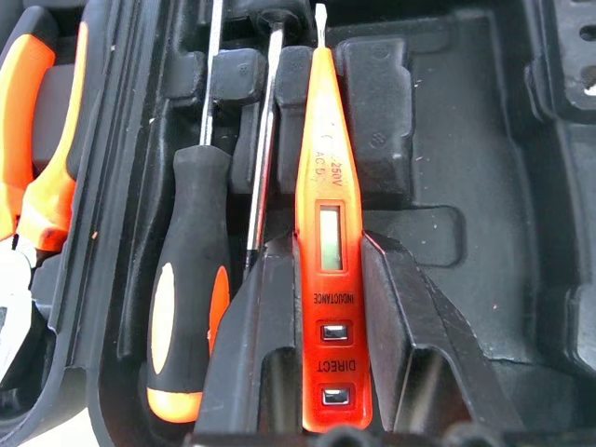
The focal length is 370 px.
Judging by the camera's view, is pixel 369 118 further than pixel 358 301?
Yes

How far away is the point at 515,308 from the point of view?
106mm

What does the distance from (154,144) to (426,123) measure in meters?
0.092

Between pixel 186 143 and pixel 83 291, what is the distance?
0.059 meters

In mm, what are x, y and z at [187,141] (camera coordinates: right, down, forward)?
(-39, -30, 132)

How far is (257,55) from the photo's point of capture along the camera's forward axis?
123mm

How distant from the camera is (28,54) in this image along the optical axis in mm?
148

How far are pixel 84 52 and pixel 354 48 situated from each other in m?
0.100

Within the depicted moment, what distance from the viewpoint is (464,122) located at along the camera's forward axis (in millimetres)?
120

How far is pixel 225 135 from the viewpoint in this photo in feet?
0.423

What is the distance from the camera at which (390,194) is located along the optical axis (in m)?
0.109

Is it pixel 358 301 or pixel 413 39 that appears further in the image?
pixel 413 39

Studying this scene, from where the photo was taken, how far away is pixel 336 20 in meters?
0.135

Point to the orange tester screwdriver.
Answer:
[324, 224]

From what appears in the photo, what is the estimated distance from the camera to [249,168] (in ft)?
0.392

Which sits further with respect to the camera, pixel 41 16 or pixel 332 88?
pixel 41 16

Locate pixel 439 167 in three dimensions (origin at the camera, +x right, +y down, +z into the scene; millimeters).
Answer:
(46, -18, 119)
